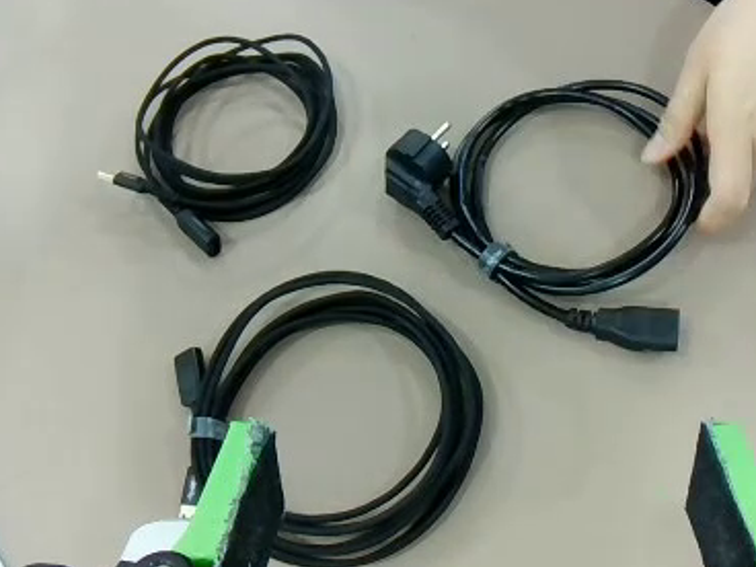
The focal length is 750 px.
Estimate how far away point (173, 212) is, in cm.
43.8
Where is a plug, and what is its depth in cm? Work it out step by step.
Position in the image: (420, 165)
Endpoints: (385, 185), (446, 180)
Size in the image = sqrt((446 - 385)^2 + (185 - 180)^2) = 61 px
Actual size ≈ 3.6 cm
Depth = focal length * actual size / size in the image = 750 * 3.6 / 61 = 44.3 cm
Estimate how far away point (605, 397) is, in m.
0.384
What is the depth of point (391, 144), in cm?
46.8
